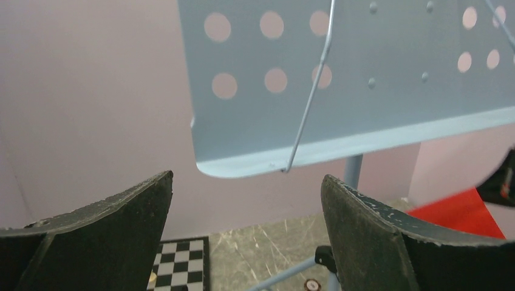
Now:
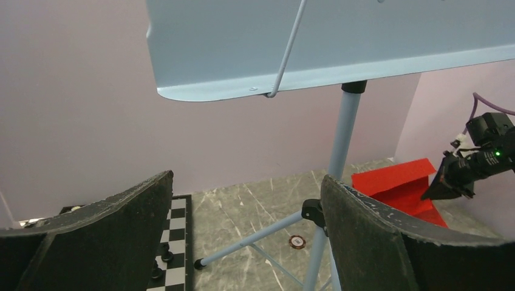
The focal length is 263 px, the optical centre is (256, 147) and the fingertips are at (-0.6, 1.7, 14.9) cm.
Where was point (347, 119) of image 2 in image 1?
[353, 175]
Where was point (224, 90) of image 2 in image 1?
[249, 166]
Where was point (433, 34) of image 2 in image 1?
[419, 107]
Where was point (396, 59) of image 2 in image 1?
[390, 129]
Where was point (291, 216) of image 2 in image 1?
[306, 261]
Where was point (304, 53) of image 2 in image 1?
[314, 129]
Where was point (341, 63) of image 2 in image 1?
[344, 135]
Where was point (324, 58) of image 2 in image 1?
[329, 132]
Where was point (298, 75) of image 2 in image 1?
[309, 148]
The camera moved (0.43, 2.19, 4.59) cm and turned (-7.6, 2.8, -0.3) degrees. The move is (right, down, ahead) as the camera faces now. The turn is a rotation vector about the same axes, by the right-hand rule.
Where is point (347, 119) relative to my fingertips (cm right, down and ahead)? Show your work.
In image 1: (353, 175)
Lens distortion: small
With the camera's turn undone = (353, 175) rotated by (7.6, -2.8, 0.3) degrees = (338, 140)
Parallax in y = 140 − 119 = 21 px
Pixels from centre = 140 − 147 = -7 px
Depth = (focal length × move down − pixels from centre × move ahead) ÷ parallax = (263 × 2.19 − (-7) × 4.59) ÷ 21 = (575.97 − (-32.13)) ÷ 21 = 608.1 ÷ 21 = 29.0 cm
Right of the camera = (x − centre x) × depth ÷ focal length = (347 − 256) × 29.0 ÷ 263 = 10.0 cm
Down from the camera = (y − centre y) × depth ÷ focal length = (119 − 147) × 29.0 ÷ 263 = -3.1 cm
From the fingertips = (right, down, depth) − fingertips = (10.0, -3.1, 29.0) − (-0.6, 1.7, 14.9) = (10.6, -4.8, 14.1) cm
If I closed now, would that point be between the fingertips? no
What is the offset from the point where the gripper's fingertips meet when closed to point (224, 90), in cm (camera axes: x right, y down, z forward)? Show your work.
In image 1: (249, 166)
Lens distortion: small
With the camera's turn undone = (249, 166) rotated by (7.6, -2.8, 0.3) degrees = (236, 131)
Parallax in y = 131 − 90 = 41 px
Pixels from centre = 131 − 147 = -16 px
Depth = (focal length × move down − pixels from centre × move ahead) ÷ parallax = (263 × 2.19 − (-16) × 4.59) ÷ 41 = (575.97 − (-73.44)) ÷ 41 = 649.41 ÷ 41 = 15.8 cm
Right of the camera = (x − centre x) × depth ÷ focal length = (224 − 256) × 15.8 ÷ 263 = -1.9 cm
Down from the camera = (y − centre y) × depth ÷ focal length = (90 − 147) × 15.8 ÷ 263 = -3.4 cm
From the fingertips = (right, down, depth) − fingertips = (-1.9, -3.4, 15.8) − (-0.6, 1.7, 14.9) = (-1.3, -5.1, 0.9) cm
If I closed now, would that point be between the fingertips? no
